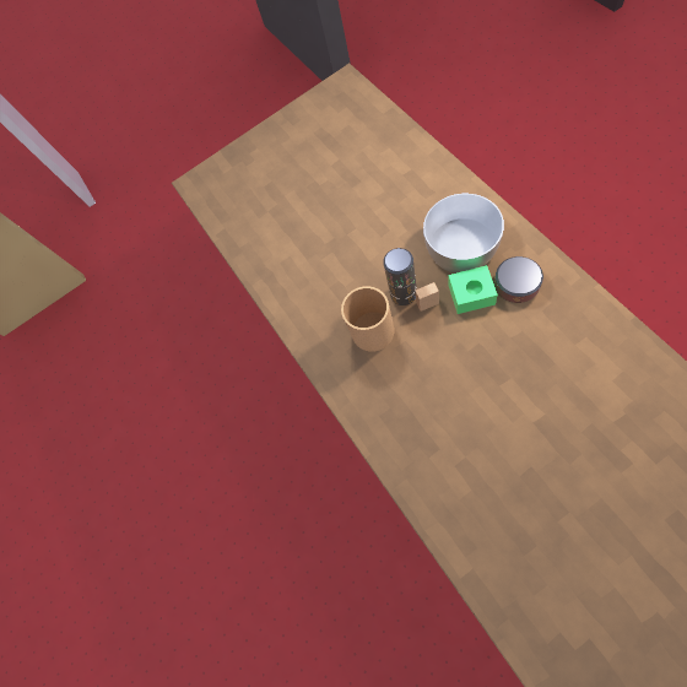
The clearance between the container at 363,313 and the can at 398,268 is 1.2 in.
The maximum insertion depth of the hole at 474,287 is 0.7 in.
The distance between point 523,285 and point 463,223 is 7.7 in.
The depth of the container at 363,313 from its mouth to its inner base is 3.9 in.
